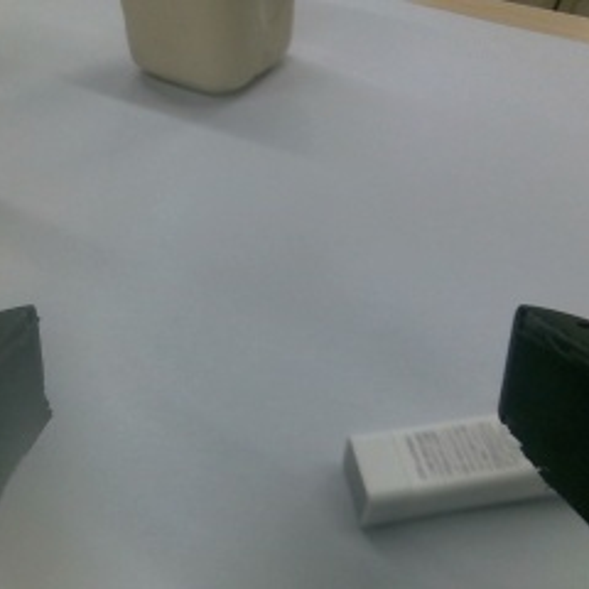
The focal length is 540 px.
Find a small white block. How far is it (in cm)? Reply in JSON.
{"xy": [445, 469], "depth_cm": 13.7}
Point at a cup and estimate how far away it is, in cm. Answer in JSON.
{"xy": [207, 38], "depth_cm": 27.3}
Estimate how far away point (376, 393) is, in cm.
17.6
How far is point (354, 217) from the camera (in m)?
0.23
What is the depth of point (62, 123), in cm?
29.1
